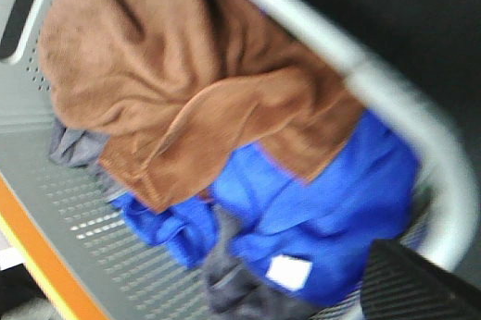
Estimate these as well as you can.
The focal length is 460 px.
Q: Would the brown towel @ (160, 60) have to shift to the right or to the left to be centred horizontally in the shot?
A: right
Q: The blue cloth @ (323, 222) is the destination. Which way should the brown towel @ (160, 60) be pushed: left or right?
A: right
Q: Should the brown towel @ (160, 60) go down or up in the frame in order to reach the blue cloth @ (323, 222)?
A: down
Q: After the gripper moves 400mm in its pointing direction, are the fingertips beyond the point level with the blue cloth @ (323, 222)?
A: Yep.
